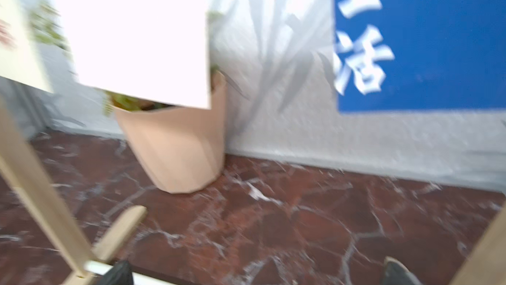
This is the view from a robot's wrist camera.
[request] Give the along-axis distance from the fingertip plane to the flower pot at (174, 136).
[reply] About 283mm.
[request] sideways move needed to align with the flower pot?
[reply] 132mm to the left.
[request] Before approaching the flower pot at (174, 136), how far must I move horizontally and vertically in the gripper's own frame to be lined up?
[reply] 132mm to the left, 94mm down.
